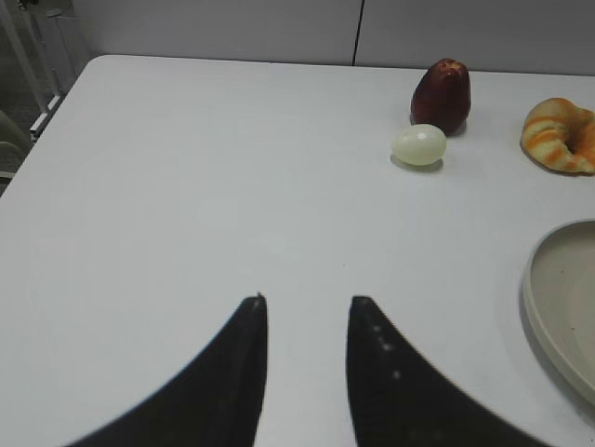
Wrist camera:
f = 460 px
closer one? the spot at pixel <66, 379> / the spot at pixel <77, 119>
Answer in a sentence.
Answer:
Of the two, the spot at pixel <66, 379> and the spot at pixel <77, 119>, the one nearest the camera is the spot at pixel <66, 379>.
Give me the range from the camera to the spot at pixel <183, 152>. (in centimeters) Answer in a sentence.
Answer:
The spot at pixel <183, 152> appears at a camera distance of 50.9cm.
How far would I have to move to get from the spot at pixel <72, 47> to the spot at pixel <531, 110> in a straight line? (in centimeters) Answer in a sentence.
Answer:
In the real scene, the spot at pixel <72, 47> and the spot at pixel <531, 110> are separated by 64.6cm, point to point.
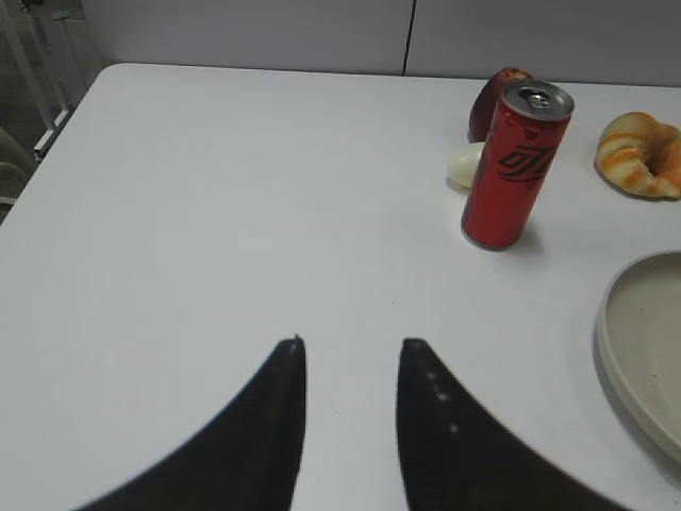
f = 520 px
closer one? the spot at pixel <383, 257> / the spot at pixel <161, 154>
Answer in a sentence.
Answer:
Of the two, the spot at pixel <383, 257> and the spot at pixel <161, 154>, the one nearest the camera is the spot at pixel <383, 257>.
Give me the range from the camera to the spot at pixel <303, 30>. (in centimeters) Answer in a sentence.
Answer:
The spot at pixel <303, 30> appears at a camera distance of 62.5cm.
How far would I have to move to get from the spot at pixel <303, 30> to the spot at pixel <161, 154> in a straight line? (in centimeters) Answer in a sentence.
Answer:
In the real scene, the spot at pixel <303, 30> and the spot at pixel <161, 154> are separated by 23.3cm, point to point.
